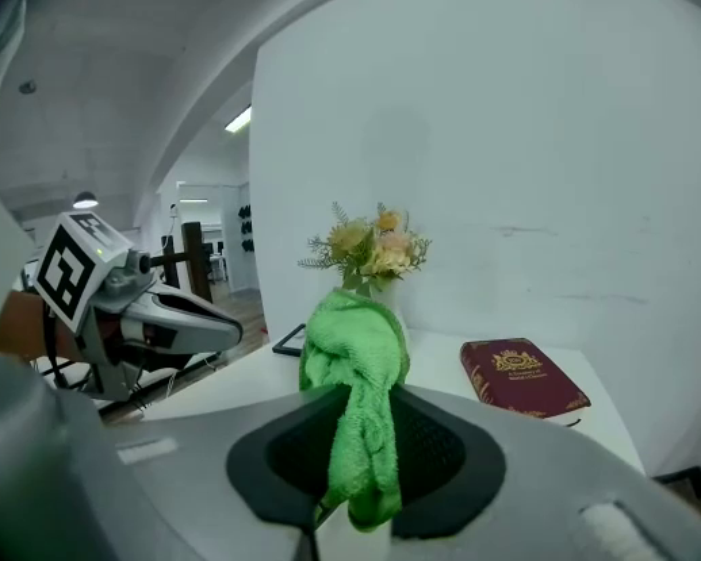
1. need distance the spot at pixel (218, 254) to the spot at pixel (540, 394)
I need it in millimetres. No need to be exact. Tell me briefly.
Just about 5828 millimeters.
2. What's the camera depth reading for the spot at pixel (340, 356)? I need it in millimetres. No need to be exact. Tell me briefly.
The depth is 114 millimeters.
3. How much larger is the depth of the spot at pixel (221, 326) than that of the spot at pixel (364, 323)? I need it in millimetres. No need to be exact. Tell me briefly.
Estimated 52 millimeters.
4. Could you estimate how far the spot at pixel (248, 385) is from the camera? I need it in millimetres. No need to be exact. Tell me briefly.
It's about 378 millimeters away.
